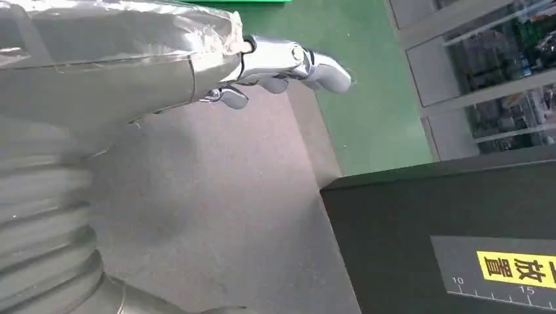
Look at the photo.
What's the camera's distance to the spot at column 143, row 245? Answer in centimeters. 16.4 cm.
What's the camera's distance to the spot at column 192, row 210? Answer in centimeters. 18.9 cm.
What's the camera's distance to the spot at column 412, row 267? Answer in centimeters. 23.7 cm.
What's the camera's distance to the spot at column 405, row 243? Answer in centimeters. 23.6 cm.
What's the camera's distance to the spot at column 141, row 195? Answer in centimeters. 16.8 cm.
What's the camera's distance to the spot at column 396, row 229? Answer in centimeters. 23.8 cm.
